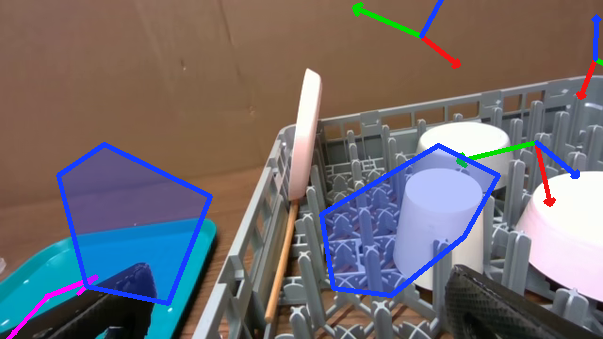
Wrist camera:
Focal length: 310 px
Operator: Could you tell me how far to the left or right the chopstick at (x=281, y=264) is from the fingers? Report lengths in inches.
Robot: left by 0.8
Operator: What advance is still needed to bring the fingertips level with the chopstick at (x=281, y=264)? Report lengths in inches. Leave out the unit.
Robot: 6.8
